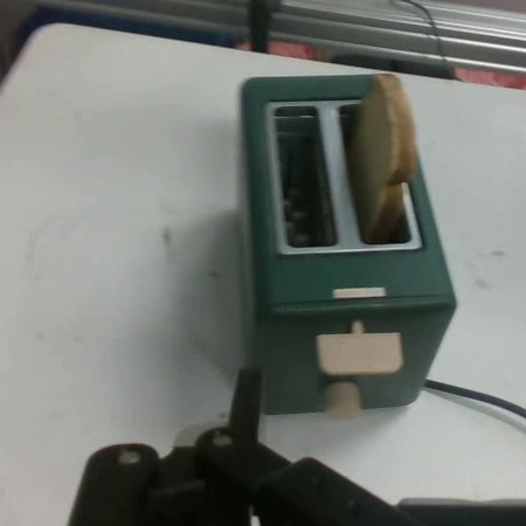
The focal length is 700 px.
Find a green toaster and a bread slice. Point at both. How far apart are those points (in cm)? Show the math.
Green toaster: pixel (345, 274), depth ~ 44.3 cm
Bread slice: pixel (379, 138), depth ~ 45.7 cm
Gap in the image plane ~ 9.1 cm
Depth gap = 45.7 - 44.3 = 1.4 cm
Distance = sqrt(gap in the image plane**2 + depth gap**2) = sqrt(9.1**2 + 1.4**2) = 9.2 cm
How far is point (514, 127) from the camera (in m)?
0.751
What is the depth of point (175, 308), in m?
0.600
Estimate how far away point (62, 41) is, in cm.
78.6
